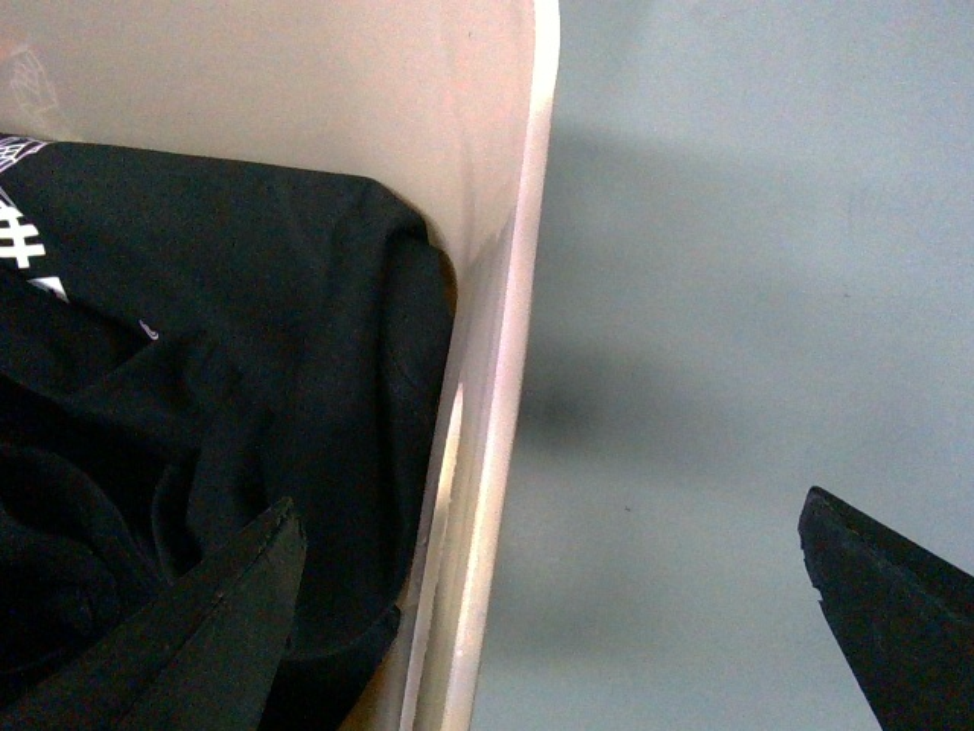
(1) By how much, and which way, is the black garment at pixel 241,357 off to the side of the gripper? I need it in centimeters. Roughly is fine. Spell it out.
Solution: Left nine centimetres.
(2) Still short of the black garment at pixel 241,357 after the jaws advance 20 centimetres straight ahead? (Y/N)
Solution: N.
